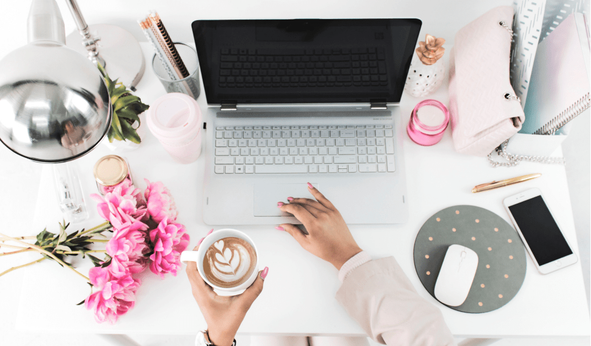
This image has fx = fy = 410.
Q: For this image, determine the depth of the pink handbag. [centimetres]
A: 66.1 centimetres
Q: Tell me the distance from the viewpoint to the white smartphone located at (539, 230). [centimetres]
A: 69.0 centimetres
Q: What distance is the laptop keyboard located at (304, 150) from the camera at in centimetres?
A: 72.5 centimetres
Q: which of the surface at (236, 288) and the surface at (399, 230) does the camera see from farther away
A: the surface at (399, 230)
